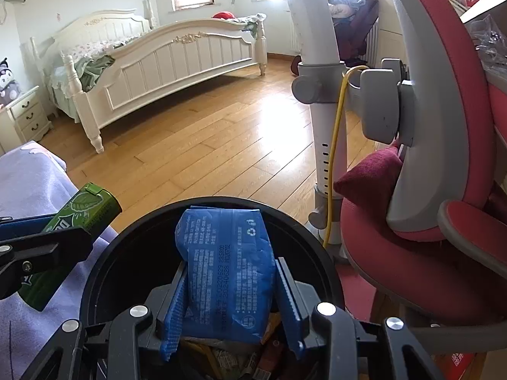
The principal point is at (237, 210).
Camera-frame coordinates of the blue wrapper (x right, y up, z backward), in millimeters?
(-2, -29, -106)

